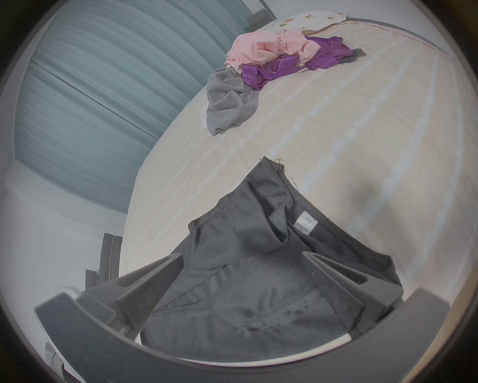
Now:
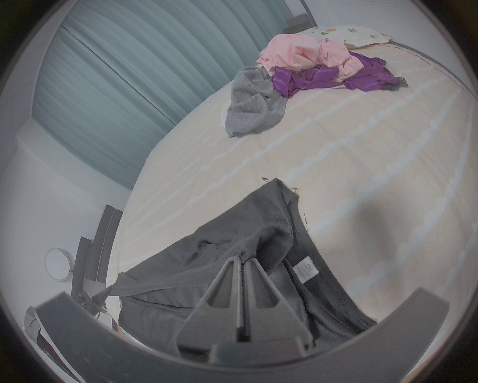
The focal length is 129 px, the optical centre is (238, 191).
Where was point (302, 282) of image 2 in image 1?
[307, 234]
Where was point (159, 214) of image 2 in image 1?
[160, 222]
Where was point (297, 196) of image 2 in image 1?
[282, 165]
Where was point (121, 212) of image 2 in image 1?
[120, 236]
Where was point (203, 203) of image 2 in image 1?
[201, 197]
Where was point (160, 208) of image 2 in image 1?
[160, 216]
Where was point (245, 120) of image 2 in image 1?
[224, 116]
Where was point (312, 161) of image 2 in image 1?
[288, 135]
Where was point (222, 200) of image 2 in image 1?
[218, 188]
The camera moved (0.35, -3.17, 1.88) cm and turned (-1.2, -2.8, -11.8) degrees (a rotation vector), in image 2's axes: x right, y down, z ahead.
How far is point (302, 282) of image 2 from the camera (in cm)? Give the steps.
Match in image 1: (307, 234)
Lens distortion: too large to triangulate
Estimated depth ≈ 10.4 cm
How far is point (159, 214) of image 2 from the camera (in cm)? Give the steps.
Match in image 1: (160, 222)
Lens distortion: too large to triangulate
Estimated depth ≈ 35.2 cm
